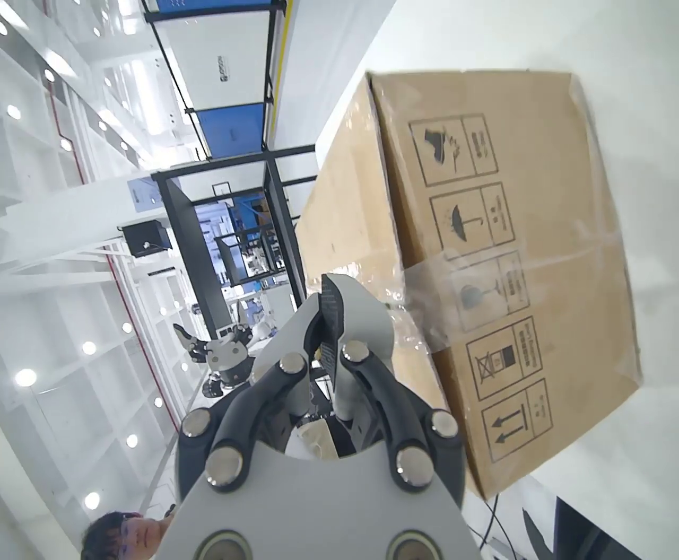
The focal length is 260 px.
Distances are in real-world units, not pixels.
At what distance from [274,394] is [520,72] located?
219 millimetres

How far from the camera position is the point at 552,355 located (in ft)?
0.53

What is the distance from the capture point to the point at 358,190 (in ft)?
0.55

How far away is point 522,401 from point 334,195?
0.639ft

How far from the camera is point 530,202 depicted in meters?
0.15

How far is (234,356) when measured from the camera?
1.548ft

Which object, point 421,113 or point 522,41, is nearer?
point 421,113

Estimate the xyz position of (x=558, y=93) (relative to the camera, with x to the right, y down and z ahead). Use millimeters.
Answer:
(145, -123, 156)

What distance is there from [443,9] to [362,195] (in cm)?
25.1

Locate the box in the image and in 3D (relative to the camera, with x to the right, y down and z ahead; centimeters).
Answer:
(503,239), at (9.6, -2.3, 14.7)

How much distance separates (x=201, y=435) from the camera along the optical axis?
6.3 cm

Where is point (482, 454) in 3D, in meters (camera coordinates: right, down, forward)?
(0.085, 0.104, 0.149)

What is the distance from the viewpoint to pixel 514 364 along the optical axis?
0.15m

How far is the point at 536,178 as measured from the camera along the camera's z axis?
152 mm

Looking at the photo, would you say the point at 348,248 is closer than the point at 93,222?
Yes

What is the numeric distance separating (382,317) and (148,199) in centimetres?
384.8

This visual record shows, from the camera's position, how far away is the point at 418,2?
26.0cm

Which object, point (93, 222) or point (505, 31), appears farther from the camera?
point (93, 222)
